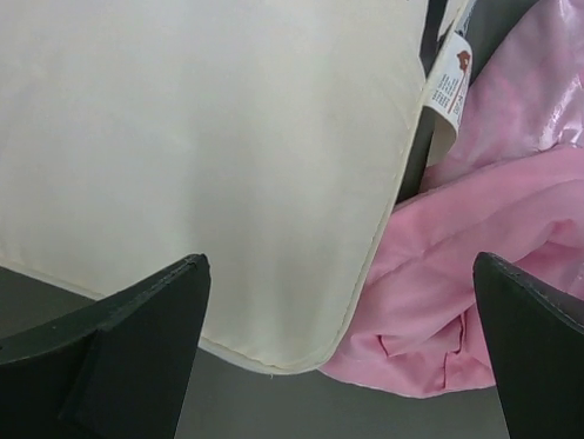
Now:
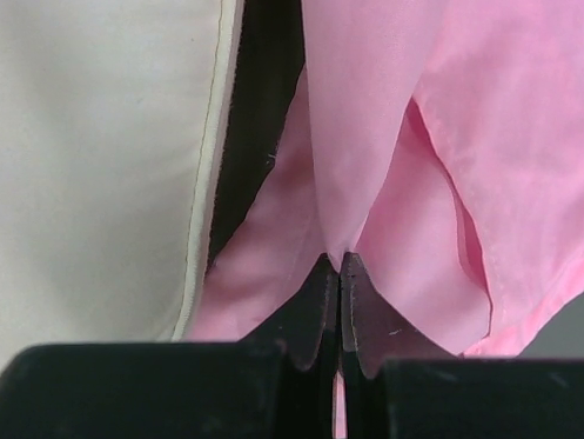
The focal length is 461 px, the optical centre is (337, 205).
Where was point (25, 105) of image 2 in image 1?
[319, 196]
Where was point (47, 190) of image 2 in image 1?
[311, 237]
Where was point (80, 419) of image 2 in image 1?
on the gripper
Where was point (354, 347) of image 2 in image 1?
on the gripper
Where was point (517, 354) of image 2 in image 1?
on the gripper
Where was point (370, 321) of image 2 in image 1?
on the gripper
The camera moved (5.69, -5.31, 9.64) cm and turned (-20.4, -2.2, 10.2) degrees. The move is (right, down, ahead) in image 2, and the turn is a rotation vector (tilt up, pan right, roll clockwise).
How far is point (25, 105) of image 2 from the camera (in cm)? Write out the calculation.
Same point in image 1: (319, 196)
Lens distortion: small
With the camera's turn undone = (319, 196) rotated by (20.4, 2.2, -10.2) degrees = (319, 26)
Disparity in x = 319 - 25 = 294 px
Pixels from centre = 319 - 337 = -18 px
Depth = (focal length * move right - pixels from centre * move ahead) / disparity = (461 * 5.69 - (-18) * 9.64) / 294 = (2623.09 - (-173.52)) / 294 = 2796.61 / 294 = 9.5 cm
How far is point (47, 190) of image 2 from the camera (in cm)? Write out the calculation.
Same point in image 1: (311, 237)
Lens distortion: small
With the camera's turn undone = (311, 237) rotated by (20.4, 2.2, -10.2) degrees = (319, 73)
Disparity in x = 319 - 47 = 272 px
Pixels from centre = 319 - 337 = -18 px
Depth = (focal length * move right - pixels from centre * move ahead) / disparity = (461 * 5.69 - (-18) * 9.64) / 272 = (2623.09 - (-173.52)) / 272 = 2796.61 / 272 = 10.3 cm
